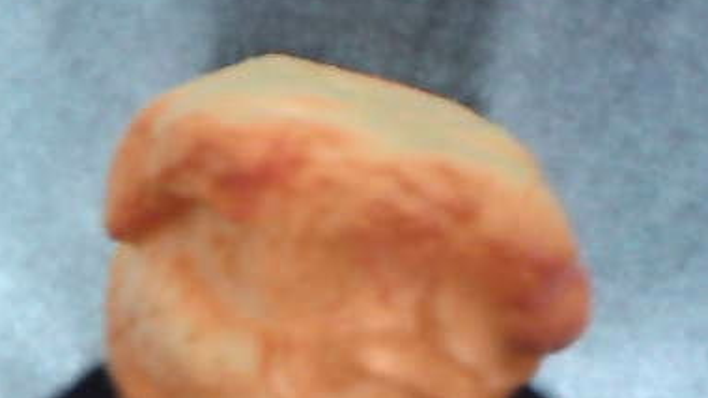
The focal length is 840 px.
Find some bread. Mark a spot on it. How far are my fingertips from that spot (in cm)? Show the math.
Where the fingertips would meet: at (302, 352), depth: about 12.3 cm
Bread: at (339, 322), depth: about 7.7 cm
Ahead = object depth - fingertip depth = 7.7 - 12.3 = -4.6 cm
Right of the fingertips: about 0.3 cm
Down from the fingertips: about -1.4 cm
Distance = sqrt(ahead^2 + right^2 + down^2) = sqrt((-4.6)^2 + 0.3^2 + (-1.4)^2) = 4.8 cm
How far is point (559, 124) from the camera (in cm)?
11.9
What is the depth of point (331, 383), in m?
0.077
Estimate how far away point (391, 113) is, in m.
0.090
